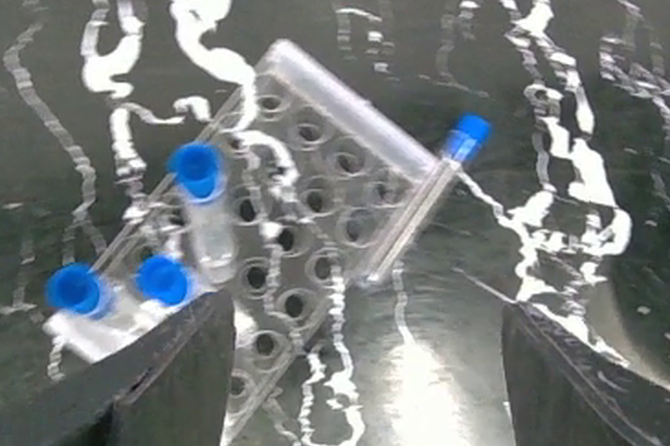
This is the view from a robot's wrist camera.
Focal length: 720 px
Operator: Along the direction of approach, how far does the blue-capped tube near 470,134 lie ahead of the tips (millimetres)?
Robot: 142
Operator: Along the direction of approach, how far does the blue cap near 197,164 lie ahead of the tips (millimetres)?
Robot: 65
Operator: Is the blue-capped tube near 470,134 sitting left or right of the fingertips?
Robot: right
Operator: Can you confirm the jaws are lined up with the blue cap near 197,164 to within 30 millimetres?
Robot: Nope
